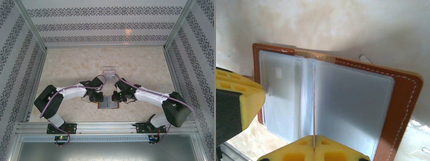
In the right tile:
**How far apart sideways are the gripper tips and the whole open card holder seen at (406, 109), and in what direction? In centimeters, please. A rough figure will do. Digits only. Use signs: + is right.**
6

